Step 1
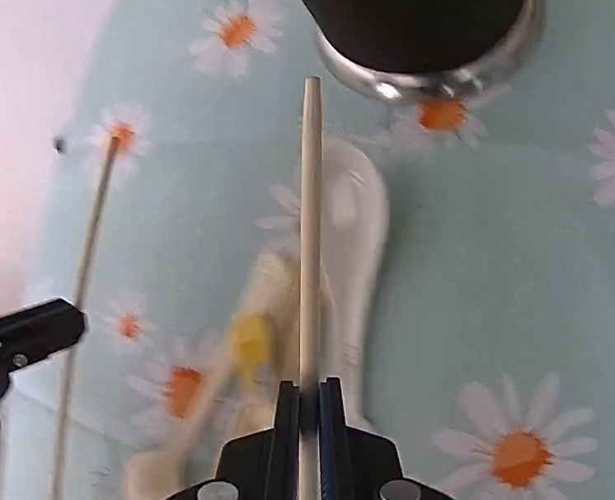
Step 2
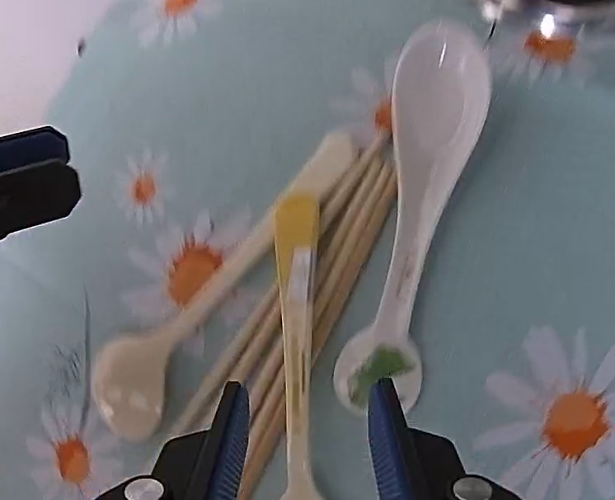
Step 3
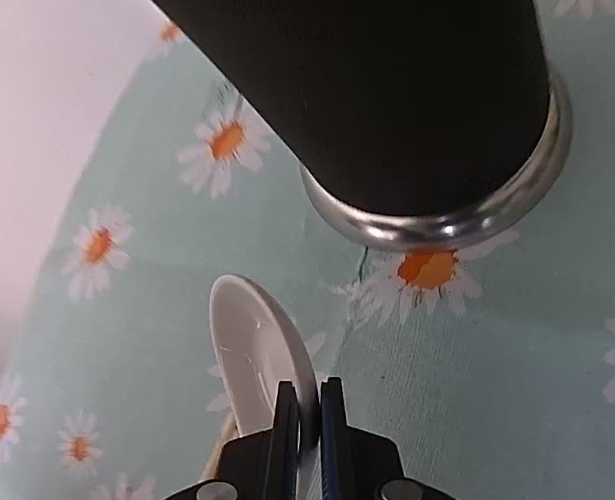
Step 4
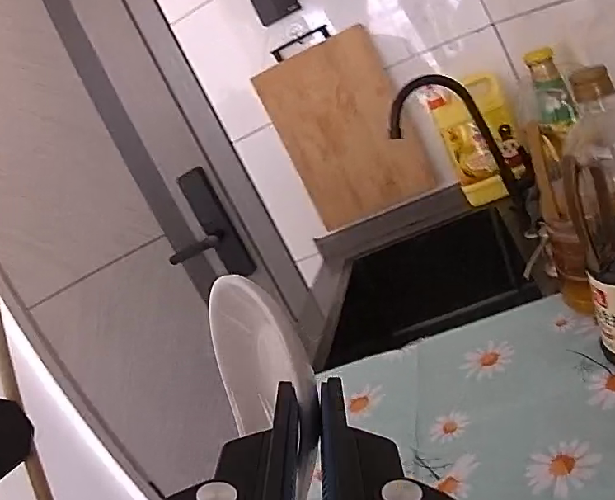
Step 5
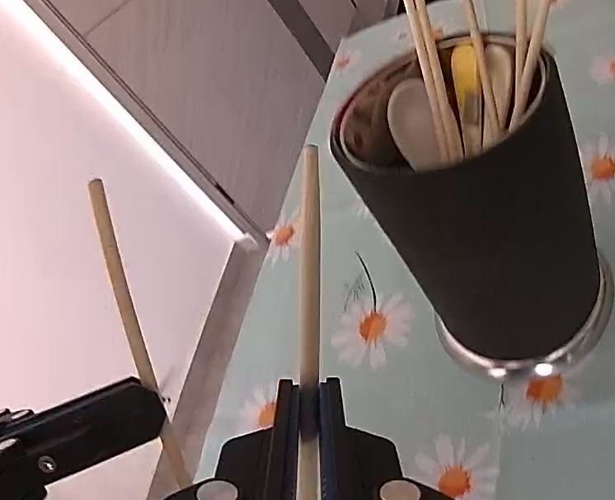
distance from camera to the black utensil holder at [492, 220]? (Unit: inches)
7.6 in
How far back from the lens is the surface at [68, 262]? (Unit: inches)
56.5 in
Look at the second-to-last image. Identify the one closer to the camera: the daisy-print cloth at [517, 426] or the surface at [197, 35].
the daisy-print cloth at [517, 426]
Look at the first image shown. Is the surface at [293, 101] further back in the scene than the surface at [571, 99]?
yes
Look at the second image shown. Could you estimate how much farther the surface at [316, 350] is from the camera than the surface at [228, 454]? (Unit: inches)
3.5 in
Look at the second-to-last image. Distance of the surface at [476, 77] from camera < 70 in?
yes
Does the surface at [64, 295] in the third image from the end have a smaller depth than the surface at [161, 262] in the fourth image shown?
yes
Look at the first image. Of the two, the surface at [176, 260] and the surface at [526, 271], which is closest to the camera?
the surface at [526, 271]
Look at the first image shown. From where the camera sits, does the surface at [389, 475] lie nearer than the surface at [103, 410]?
yes
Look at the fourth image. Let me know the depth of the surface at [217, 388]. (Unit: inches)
54.0 in
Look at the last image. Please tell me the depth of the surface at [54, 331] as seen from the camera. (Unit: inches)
53.7 in
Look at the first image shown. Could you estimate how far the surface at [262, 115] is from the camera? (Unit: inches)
10.1 in
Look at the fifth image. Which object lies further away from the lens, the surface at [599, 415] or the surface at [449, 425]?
the surface at [449, 425]
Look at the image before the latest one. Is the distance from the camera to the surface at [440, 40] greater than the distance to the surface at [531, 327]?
yes
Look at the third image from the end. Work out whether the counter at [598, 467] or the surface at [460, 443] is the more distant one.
the surface at [460, 443]
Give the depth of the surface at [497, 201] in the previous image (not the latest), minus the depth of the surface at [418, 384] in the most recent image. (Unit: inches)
24.6 in
